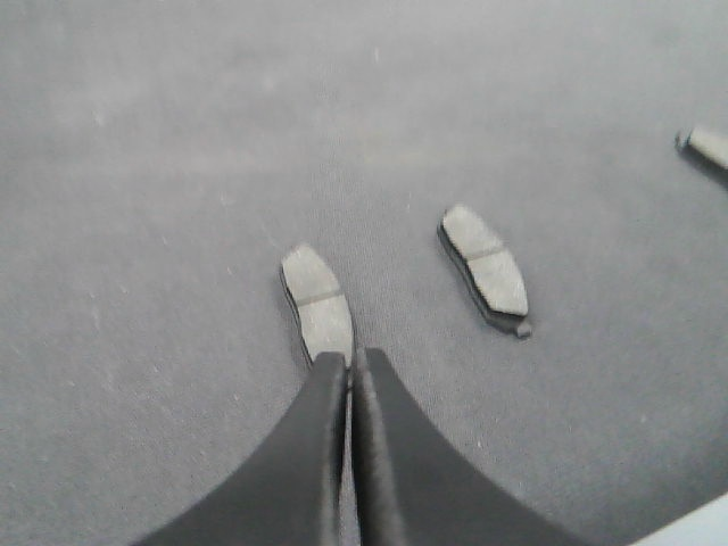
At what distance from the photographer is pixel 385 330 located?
372mm

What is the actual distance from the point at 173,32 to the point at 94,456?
18.67 inches

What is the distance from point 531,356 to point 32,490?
0.981 feet

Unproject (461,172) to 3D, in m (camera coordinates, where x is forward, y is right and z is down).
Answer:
(0.476, 0.094, -0.067)

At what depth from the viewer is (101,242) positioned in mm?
419

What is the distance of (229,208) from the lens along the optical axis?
0.44m

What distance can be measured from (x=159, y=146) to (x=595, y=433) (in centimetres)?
40.3

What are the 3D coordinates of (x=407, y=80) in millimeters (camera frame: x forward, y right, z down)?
(567, 58, -172)

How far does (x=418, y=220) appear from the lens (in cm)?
43.8

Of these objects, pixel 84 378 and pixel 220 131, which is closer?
pixel 84 378

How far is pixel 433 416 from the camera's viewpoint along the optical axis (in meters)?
0.33

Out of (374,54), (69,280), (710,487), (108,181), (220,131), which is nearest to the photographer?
(710,487)

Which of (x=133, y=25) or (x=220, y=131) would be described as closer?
(x=220, y=131)

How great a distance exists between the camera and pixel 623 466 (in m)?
0.32

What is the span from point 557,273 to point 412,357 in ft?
0.42

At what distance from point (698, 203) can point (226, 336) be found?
14.92 inches

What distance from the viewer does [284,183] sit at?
0.46 metres

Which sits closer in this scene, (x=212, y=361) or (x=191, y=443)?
(x=191, y=443)

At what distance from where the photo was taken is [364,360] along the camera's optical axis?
11.9 centimetres

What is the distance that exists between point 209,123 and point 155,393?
26.8 cm

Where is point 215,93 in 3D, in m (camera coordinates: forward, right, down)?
(0.548, -0.131, -0.153)

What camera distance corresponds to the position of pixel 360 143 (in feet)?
1.64

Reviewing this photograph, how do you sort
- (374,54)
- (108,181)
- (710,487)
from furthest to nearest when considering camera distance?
(374,54) → (108,181) → (710,487)
